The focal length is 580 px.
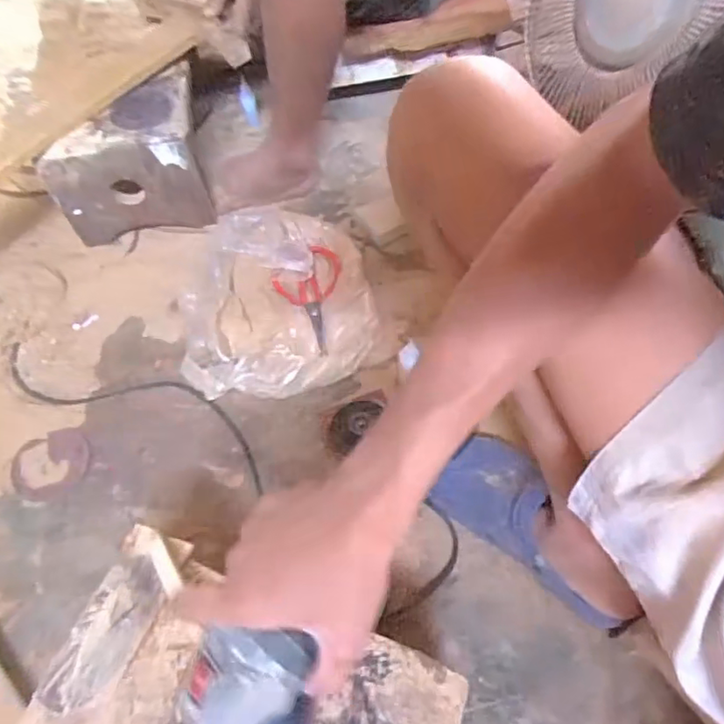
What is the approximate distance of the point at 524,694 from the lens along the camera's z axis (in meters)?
0.611

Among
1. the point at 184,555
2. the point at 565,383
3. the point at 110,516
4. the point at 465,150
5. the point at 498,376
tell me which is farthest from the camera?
the point at 110,516

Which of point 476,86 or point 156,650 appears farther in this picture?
point 156,650

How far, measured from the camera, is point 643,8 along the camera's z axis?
1.572 feet

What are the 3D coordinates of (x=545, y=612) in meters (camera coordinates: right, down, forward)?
(0.203, 0.277, 0.639)

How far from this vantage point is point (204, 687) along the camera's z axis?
0.359 metres

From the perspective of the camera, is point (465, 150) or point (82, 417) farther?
point (82, 417)

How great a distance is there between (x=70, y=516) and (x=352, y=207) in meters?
0.625

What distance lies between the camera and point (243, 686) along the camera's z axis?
1.182 feet

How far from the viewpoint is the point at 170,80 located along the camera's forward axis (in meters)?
0.852

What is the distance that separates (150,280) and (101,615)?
1.725 feet

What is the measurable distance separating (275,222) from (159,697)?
0.642m

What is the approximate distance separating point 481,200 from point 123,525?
56.8cm

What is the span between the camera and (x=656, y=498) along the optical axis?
390 mm

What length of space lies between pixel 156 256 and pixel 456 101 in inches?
23.62

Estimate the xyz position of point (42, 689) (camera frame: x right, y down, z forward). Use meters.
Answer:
(-0.258, 0.265, 0.467)

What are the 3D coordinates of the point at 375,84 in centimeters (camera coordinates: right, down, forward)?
(2.4, -51.9, 108.2)

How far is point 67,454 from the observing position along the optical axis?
76.7 centimetres

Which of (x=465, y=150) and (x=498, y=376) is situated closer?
(x=498, y=376)

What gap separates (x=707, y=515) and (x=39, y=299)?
2.923 feet

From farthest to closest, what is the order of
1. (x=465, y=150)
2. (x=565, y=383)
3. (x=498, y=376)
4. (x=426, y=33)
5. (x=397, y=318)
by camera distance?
(x=426, y=33) > (x=397, y=318) > (x=465, y=150) > (x=565, y=383) > (x=498, y=376)

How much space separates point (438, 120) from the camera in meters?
0.458

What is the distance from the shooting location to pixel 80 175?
2.740ft
